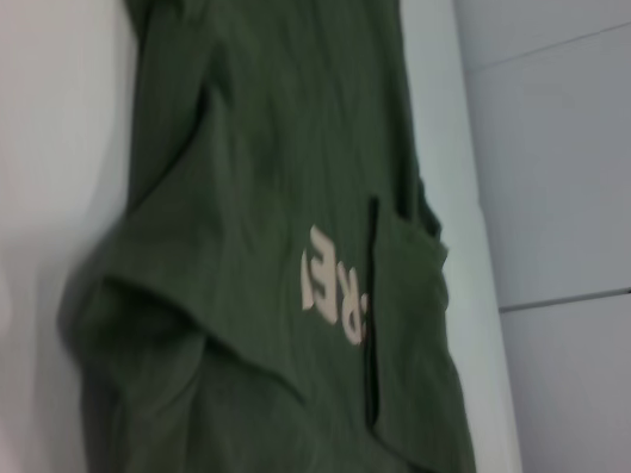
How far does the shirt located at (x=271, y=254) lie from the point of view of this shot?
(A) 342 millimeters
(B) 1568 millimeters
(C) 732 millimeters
A

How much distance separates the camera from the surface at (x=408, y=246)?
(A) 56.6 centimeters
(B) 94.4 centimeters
A

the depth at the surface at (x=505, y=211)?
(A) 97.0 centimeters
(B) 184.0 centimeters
A

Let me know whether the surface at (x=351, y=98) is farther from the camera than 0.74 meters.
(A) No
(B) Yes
A

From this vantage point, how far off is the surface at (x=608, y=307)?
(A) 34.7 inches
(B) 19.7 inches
A

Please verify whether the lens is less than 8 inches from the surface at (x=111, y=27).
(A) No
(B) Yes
A

